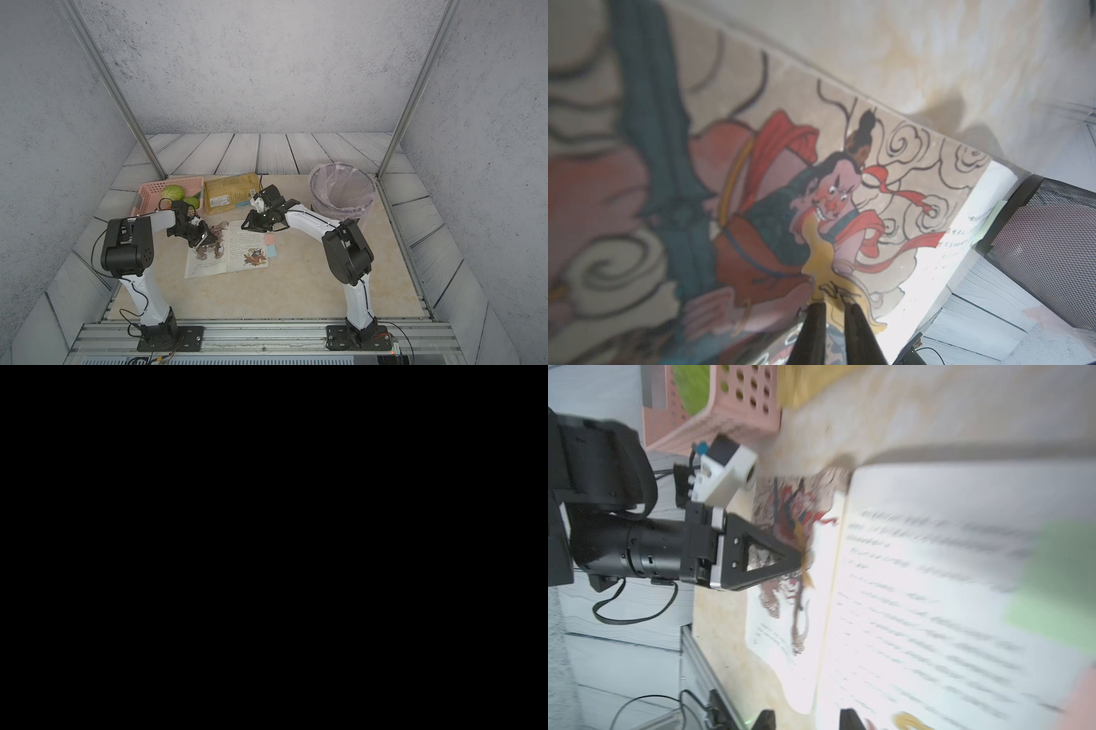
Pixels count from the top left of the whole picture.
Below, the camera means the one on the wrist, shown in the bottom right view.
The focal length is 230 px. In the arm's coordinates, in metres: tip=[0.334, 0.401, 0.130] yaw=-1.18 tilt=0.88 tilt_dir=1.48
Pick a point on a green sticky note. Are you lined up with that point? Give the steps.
Green sticky note: pixel (1072, 582)
Going straight down, the gripper lands at: (917, 642)
Error right in the picture ≈ 0.069 m
Error up in the picture ≈ 0.046 m
Picture right, in the arm's axes = (cos(yaw), sin(yaw)) = (cos(-1.18), sin(-1.18)) = (0.381, -0.925)
Picture up, in the arm's axes = (-sin(yaw), cos(yaw)) = (0.925, 0.381)
Move = error right · picture right + error up · picture up = 0.069 · (0.381, -0.925) + 0.046 · (0.925, 0.381) = (0.069, -0.046) m
Goal = tip + move = (0.334, 0.401) + (0.069, -0.046) = (0.403, 0.355) m
Distance to move = √(0.069² + (-0.046)²) = 0.083 m
Lined up (within 0.02 m)? 0.083 ≥ 0.02, so no
